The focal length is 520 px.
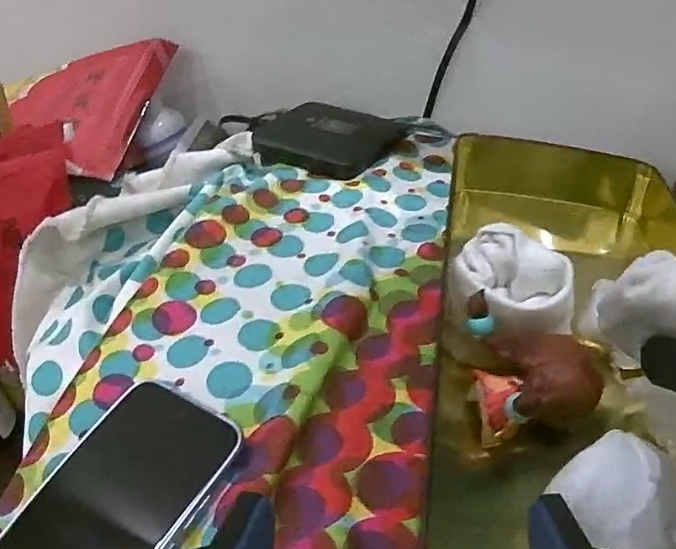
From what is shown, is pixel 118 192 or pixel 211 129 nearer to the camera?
pixel 118 192

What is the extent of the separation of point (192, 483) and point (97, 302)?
0.587 feet

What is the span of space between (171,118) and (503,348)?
1.443 ft

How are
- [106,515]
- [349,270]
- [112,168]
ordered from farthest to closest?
[112,168] → [349,270] → [106,515]

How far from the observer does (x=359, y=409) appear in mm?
236

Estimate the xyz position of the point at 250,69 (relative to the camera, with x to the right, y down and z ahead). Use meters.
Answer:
(-0.094, -0.217, 0.509)

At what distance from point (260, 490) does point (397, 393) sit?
0.084 m

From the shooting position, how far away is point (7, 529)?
178 millimetres

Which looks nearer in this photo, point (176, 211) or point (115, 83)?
point (176, 211)

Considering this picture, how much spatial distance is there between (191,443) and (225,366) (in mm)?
58

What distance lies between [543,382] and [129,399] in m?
0.191

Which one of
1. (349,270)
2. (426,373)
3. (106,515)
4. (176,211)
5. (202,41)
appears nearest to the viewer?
(106,515)

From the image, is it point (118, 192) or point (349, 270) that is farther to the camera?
point (118, 192)

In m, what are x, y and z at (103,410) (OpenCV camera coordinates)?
(-0.122, 0.065, 0.240)

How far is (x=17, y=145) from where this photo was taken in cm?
32.1

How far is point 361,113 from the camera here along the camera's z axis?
478 millimetres

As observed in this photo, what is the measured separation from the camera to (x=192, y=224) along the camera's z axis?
0.354 meters

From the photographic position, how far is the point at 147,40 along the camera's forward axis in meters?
0.495

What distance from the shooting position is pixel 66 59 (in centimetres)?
58.0

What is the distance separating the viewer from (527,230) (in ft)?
1.132

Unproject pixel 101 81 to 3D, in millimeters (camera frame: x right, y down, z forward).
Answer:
(-248, -207, 474)

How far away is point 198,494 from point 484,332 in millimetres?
136

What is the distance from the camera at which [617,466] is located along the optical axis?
14.8 centimetres
